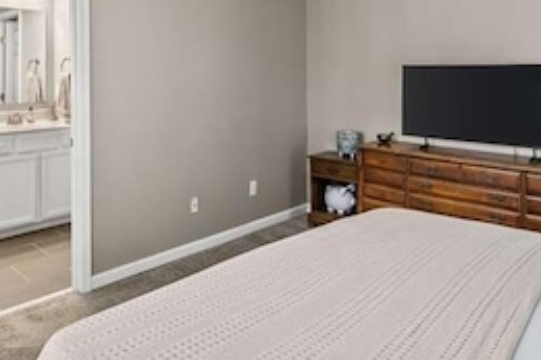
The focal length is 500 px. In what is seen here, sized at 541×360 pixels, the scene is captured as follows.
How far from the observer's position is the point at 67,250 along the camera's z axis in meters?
3.80

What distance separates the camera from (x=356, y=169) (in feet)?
14.0

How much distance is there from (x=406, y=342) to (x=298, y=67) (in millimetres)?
3485

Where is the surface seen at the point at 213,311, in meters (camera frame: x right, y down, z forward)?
(-0.19, 0.36, 1.56)

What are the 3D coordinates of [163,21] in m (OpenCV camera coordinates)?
(-0.75, -1.11, 3.33)

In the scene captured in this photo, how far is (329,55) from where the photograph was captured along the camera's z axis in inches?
183

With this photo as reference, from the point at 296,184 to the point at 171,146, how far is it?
1624 mm

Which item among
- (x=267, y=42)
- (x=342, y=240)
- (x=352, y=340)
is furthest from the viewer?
(x=267, y=42)

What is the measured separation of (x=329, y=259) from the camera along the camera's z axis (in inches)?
79.6

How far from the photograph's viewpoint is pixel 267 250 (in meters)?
2.06

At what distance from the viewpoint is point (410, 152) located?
400cm

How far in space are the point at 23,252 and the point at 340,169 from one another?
256 centimetres

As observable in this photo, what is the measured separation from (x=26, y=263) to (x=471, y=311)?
290 centimetres

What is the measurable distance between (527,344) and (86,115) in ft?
7.64

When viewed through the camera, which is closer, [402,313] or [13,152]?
[402,313]

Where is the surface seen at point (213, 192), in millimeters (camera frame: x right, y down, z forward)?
(-481, 71, 4018)

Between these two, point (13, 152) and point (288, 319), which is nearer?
point (288, 319)

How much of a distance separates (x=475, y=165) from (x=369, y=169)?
2.29 feet

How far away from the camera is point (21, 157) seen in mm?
3867

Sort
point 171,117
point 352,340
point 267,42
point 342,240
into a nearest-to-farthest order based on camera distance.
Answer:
point 352,340 < point 342,240 < point 171,117 < point 267,42

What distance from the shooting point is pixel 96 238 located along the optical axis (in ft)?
10.4

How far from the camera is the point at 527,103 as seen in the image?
12.5 feet

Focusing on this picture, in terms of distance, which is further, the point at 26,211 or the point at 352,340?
the point at 26,211
